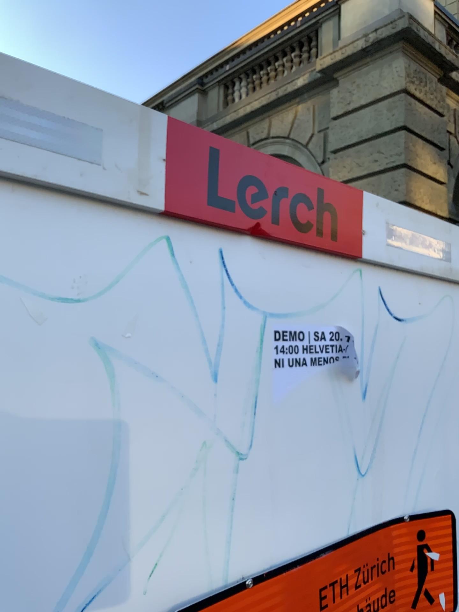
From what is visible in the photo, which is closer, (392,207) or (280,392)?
(280,392)

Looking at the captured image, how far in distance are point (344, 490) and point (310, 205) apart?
58cm

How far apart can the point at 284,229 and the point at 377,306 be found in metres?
0.35

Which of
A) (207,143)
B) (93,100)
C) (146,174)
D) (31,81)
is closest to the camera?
(31,81)

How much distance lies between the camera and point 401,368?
1.23 m

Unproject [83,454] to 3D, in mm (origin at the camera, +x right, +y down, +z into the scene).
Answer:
(-192, 205, 680)

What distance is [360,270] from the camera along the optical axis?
114 centimetres

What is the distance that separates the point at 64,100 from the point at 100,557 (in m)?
0.60

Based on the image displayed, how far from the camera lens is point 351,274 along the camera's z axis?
1.11m

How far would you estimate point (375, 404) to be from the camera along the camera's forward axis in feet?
3.72

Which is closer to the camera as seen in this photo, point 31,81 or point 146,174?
point 31,81

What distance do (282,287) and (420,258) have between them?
0.47m

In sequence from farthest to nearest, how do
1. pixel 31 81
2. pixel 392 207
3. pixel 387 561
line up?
pixel 392 207
pixel 387 561
pixel 31 81

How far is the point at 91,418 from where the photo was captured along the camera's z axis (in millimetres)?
690

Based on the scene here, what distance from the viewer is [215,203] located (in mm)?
851

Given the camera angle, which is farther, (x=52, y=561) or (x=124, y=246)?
(x=124, y=246)

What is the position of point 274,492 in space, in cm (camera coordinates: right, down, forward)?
(8, 34, 91)

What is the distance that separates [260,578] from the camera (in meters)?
0.86

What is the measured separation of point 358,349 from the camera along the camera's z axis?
3.63ft

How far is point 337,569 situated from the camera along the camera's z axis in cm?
100

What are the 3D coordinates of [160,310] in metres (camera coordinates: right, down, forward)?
(-0.10, 0.02, 0.78)

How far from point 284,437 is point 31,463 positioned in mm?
461

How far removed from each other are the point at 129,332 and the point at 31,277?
0.52 ft
